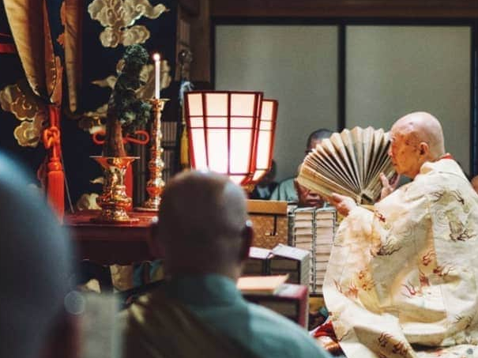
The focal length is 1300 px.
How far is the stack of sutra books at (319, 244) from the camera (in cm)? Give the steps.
Edge pixels: (312, 207), (312, 295)
True span ≈ 37.3 cm
Span in the image = 295 - 207 = 88 px
Distance = focal length * true span / span in the image = 1300 * 37.3 / 88 = 551.0 cm
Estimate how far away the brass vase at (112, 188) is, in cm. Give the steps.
Edge pixels: (114, 156), (115, 222)
True span ≈ 23.9 cm
Span in the image = sqrt((115 - 114)^2 + (222 - 156)^2) = 66 px
Distance = focal length * true span / span in the image = 1300 * 23.9 / 66 = 470.8 cm
